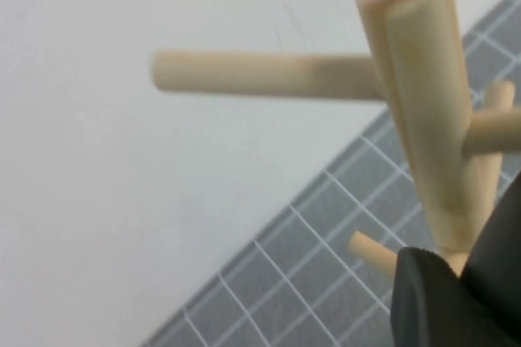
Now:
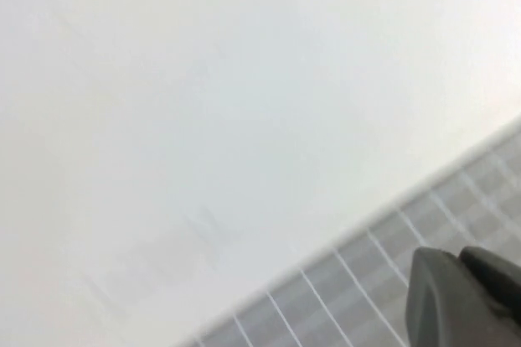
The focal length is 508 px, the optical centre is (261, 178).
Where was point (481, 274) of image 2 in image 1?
on the gripper
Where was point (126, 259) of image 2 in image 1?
[261, 11]
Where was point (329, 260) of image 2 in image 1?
[492, 12]
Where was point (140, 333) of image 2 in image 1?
[296, 128]
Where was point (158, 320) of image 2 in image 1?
[312, 111]
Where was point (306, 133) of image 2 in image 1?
out of view
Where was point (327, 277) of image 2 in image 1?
[495, 28]
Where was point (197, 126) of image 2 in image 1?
out of view
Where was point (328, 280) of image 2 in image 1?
[498, 30]
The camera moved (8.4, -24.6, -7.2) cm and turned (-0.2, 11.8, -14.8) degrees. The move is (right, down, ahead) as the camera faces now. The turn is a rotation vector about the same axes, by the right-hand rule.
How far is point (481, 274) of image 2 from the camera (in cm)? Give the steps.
Same point in image 1: it moves with the camera, so can't triangulate
Estimated depth ~ 10.2 cm
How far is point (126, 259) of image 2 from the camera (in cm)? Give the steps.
Same point in image 1: (261, 11)
Lens distortion: small
With the camera's turn undone = (261, 11) rotated by (0.2, -11.8, 14.8) degrees = (200, -1)
Shift in y = -1 - 259 = -260 px
Pixels from centre = -1 - 178 = -179 px
Depth = (focal length * move down - pixels from centre * move ahead) / shift = (508 * (-24.6) - (-179) * (-7.2)) / (-260) = (-12496.8 - 1288.8) / (-260) = -13785.6 / (-260) = 53.0 cm
